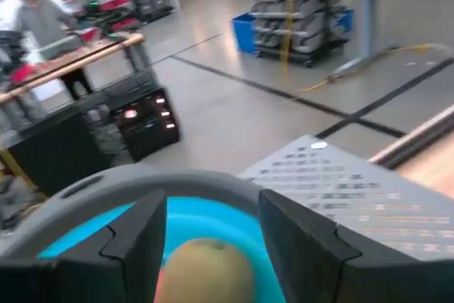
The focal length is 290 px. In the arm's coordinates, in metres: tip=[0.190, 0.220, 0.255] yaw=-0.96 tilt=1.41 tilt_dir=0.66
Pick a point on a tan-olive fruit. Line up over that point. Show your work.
Tan-olive fruit: pixel (202, 275)
Going straight down, the gripper lands at: (243, 298)
Error right in the image ≈ -0.018 m
Error up in the image ≈ 0.008 m
Image right, in the arm's axes = (cos(yaw), sin(yaw)) = (cos(-0.96), sin(-0.96)) = (0.574, -0.819)
Image up, in the arm's axes = (-sin(yaw), cos(yaw)) = (0.819, 0.574)
Move = error right × image right + error up × image up = -0.018 × (0.574, -0.819) + 0.008 × (0.819, 0.574) = (-0.004, 0.019) m
Target = tip + move = (0.190, 0.220) + (-0.004, 0.019) = (0.186, 0.239) m
Length of the move = √((-0.004)² + 0.019²) = 0.019 m
Lined up already (within 0.02 m)? 0.019 < 0.02, so yes
